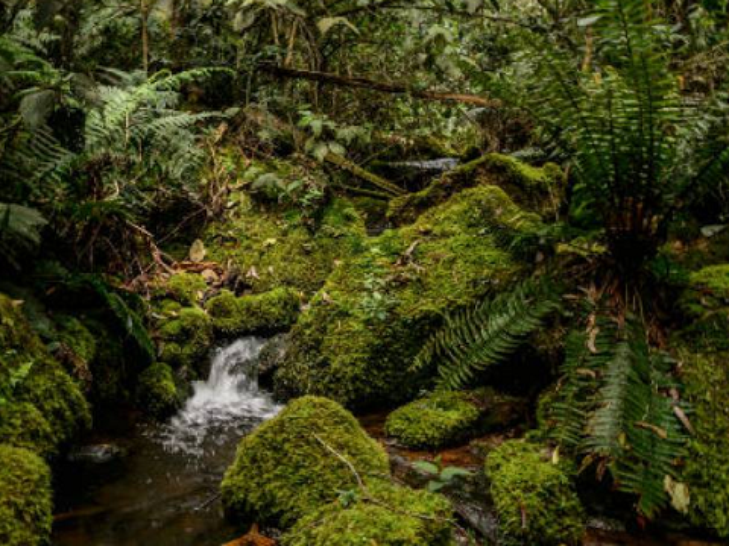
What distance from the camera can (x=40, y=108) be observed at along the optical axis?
2.63 m

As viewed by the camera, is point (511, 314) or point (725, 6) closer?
point (511, 314)

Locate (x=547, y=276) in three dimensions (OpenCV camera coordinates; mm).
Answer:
(917, 19, 3024)

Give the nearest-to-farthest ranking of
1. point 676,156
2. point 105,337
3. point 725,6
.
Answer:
1. point 676,156
2. point 105,337
3. point 725,6

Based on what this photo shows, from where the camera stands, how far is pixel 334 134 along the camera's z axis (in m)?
6.60

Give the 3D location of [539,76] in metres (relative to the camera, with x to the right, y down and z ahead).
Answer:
(0.79, -0.89, 2.73)

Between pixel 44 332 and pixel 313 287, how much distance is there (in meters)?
2.63

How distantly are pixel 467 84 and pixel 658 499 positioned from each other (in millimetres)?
6362

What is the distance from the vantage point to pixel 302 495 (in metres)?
2.34

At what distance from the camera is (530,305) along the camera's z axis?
2.88 meters

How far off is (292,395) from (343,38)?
4.68m

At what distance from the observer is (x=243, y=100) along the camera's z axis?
7.23m

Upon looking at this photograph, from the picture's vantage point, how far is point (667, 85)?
2.46 m

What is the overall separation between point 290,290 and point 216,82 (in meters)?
3.38

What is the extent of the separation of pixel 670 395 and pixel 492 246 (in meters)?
1.58

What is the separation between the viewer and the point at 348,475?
7.82 feet

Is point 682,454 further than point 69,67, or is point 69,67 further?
point 69,67

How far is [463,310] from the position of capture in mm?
3488

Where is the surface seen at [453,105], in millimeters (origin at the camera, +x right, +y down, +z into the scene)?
(1014, -1925, 6852)

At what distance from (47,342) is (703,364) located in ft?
10.5

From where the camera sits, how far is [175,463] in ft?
10.3

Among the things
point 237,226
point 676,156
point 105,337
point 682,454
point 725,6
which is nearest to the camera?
point 682,454

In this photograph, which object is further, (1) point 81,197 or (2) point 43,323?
(1) point 81,197
